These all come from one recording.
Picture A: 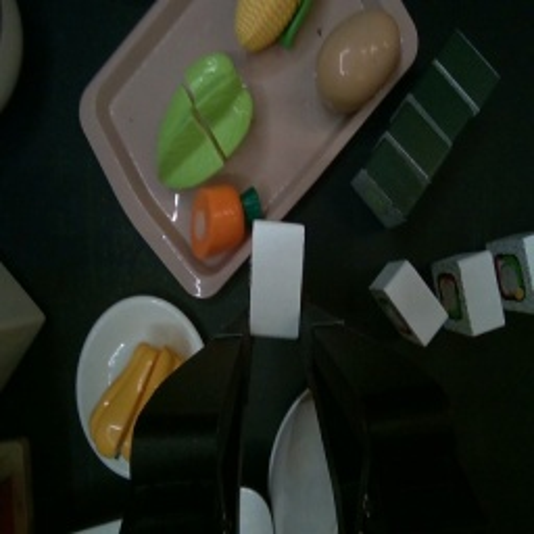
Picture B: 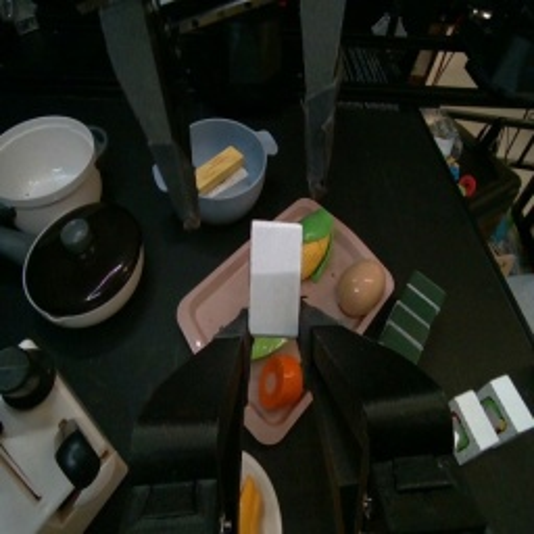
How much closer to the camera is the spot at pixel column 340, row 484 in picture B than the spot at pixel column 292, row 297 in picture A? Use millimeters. 28 millimetres
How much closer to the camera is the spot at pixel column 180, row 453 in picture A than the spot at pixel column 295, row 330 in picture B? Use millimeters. 57 millimetres
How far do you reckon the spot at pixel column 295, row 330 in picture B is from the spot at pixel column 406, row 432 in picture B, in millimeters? 60 millimetres
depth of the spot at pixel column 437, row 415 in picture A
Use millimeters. 72 millimetres
